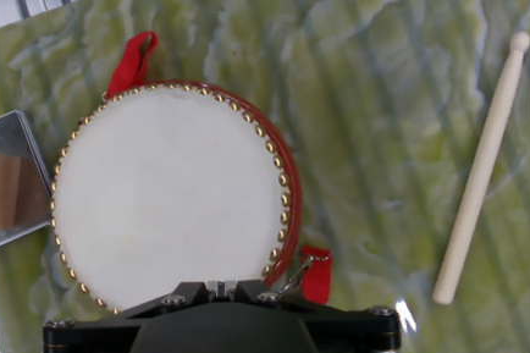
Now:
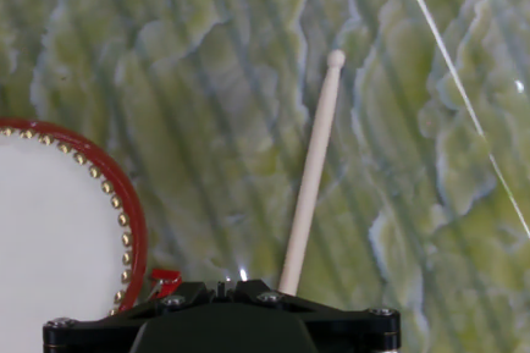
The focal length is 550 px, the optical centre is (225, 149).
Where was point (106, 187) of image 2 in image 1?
[270, 146]
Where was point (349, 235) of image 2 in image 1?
[522, 234]
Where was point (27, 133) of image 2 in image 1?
[203, 90]
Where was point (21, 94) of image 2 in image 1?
[195, 66]
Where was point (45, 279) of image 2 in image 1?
[208, 226]
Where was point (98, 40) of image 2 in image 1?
[269, 18]
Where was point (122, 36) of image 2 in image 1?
[293, 13]
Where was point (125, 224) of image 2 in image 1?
[285, 184]
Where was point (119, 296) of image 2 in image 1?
[274, 253]
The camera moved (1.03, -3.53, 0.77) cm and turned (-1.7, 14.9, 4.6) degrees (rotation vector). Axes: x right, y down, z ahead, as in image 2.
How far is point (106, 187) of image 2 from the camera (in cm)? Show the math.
Same point in image 1: (270, 146)
Lens distortion: small
Without the rotation = (270, 146) rotated by (1.7, -14.9, -4.6) degrees = (125, 132)
Shift in y = 132 − 187 = -55 px
Pixels from centre = 132 − 149 = -17 px
Depth = (focal length × move down − pixels from centre × move ahead) ÷ shift = (550 × (-3.53) − (-17) × 0.77) ÷ (-55) = (-1941.5 − (-13.09)) ÷ (-55) = -1928.41 ÷ (-55) = 35.1 cm
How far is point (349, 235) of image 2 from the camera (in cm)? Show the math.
Same point in image 1: (522, 234)
Lens distortion: small
Without the rotation = (522, 234) rotated by (1.7, -14.9, -4.6) degrees = (361, 194)
Shift in y = 194 − 235 = -41 px
Pixels from centre = 194 − 149 = 45 px
Depth = (focal length × move down − pixels from centre × move ahead) ÷ shift = (550 × (-3.53) − 45 × 0.77) ÷ (-41) = (-1941.5 − 34.65) ÷ (-41) = -1976.15 ÷ (-41) = 48.2 cm
